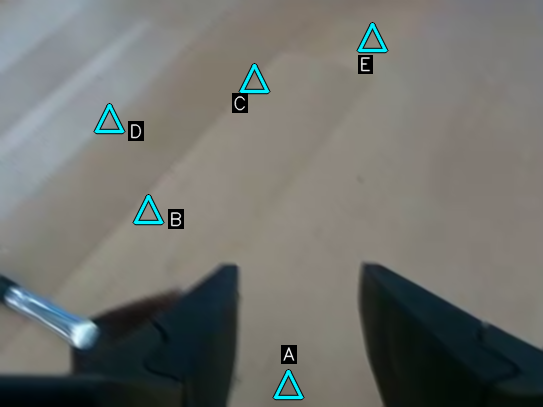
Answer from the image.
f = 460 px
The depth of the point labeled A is 13.2 cm.
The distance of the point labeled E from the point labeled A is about 16.1 cm.
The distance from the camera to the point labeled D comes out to 21.3 cm.
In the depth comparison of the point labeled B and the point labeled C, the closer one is the point labeled B.
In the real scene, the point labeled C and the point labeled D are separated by 7.1 cm, point to point.
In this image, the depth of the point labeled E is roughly 21.8 cm.
